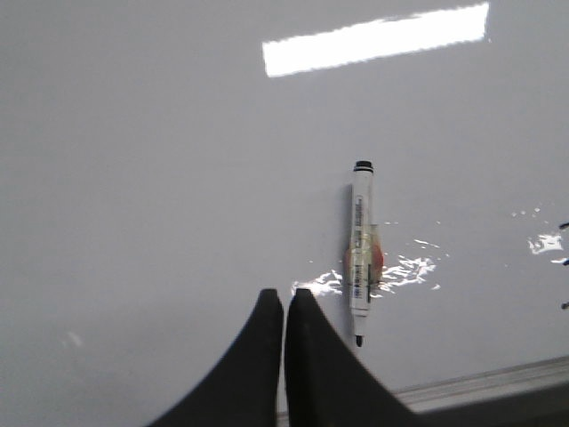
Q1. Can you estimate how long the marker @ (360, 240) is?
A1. 137 mm

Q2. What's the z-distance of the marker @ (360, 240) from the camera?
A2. 326 mm

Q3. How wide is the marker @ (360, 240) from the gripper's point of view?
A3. 16 mm

